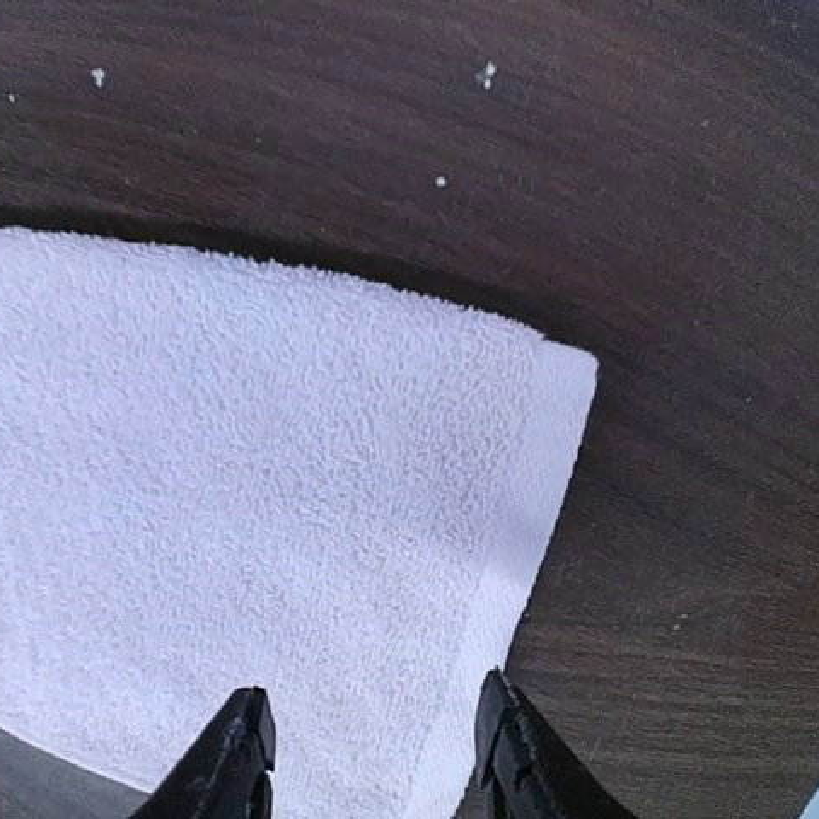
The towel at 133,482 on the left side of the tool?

yes

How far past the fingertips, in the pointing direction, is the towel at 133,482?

approximately 6.1cm

